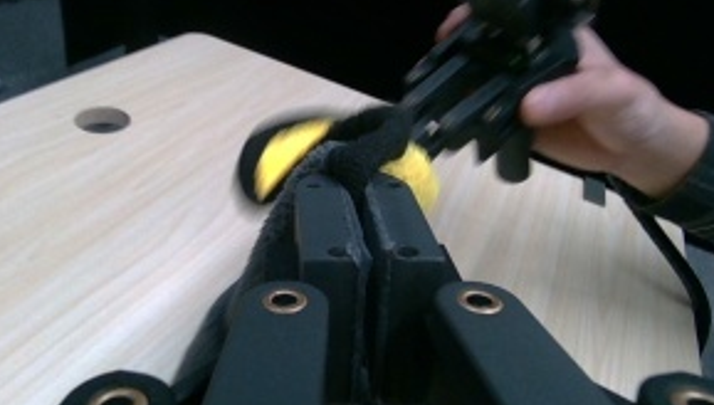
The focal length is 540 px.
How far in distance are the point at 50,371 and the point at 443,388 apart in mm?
277

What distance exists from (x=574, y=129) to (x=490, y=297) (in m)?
0.291

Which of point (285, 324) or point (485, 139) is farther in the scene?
point (485, 139)

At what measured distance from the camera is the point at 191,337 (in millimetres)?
318

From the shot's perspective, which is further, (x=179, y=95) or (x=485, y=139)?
(x=179, y=95)

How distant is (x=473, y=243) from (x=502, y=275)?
0.037 m

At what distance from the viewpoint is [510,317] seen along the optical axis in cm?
7.0

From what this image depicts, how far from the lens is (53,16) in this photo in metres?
2.191

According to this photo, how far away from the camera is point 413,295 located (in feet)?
0.261

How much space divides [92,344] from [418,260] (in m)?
0.281

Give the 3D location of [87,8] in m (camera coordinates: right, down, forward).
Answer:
(-0.750, -0.540, 1.399)

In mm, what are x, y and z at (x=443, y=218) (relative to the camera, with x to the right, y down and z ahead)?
(73, 13, 476)

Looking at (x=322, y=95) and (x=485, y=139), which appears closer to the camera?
(x=485, y=139)

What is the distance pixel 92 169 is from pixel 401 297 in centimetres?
40.6

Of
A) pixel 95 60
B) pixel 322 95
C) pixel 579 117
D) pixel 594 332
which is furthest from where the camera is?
pixel 95 60

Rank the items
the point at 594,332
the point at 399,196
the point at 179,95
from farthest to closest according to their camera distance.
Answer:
1. the point at 179,95
2. the point at 594,332
3. the point at 399,196

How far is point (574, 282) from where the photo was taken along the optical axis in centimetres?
44.8

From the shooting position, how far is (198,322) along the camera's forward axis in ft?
1.077

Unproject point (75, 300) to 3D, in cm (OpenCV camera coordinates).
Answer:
(-17.4, 6.0, 31.7)

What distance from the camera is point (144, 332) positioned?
31.2 centimetres

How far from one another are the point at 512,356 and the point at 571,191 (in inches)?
21.15

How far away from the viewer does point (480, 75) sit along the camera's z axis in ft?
1.000

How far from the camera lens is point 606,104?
29.6 cm
